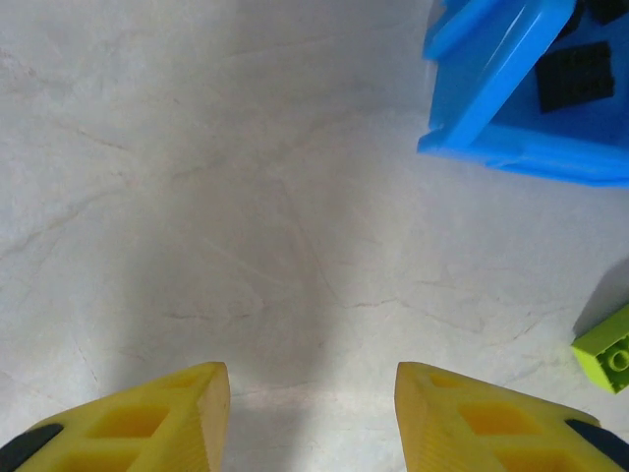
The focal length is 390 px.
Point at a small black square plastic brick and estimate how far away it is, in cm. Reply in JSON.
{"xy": [575, 76], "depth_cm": 21.9}
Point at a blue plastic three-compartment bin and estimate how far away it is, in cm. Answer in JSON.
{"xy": [486, 44], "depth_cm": 15.7}
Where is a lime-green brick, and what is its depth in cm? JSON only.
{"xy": [601, 351], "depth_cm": 23.6}
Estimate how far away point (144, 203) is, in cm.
21.9
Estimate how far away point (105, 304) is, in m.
0.222
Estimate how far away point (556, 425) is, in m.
0.061
